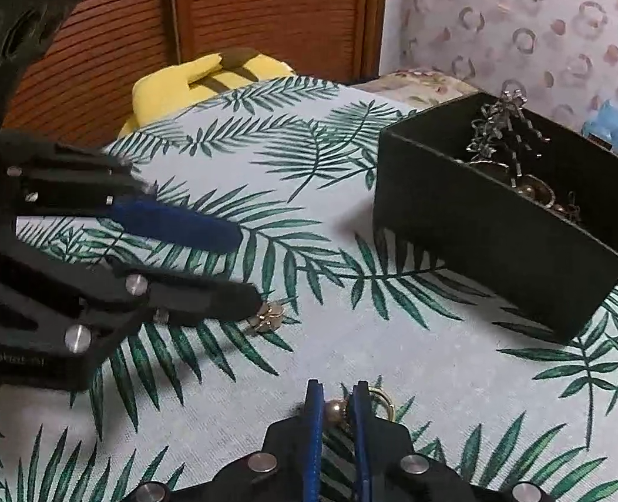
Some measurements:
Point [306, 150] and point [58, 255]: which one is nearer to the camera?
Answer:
Point [58, 255] is nearer the lens.
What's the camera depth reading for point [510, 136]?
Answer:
219 mm from the camera.
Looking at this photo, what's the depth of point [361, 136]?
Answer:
It's 284 mm away.
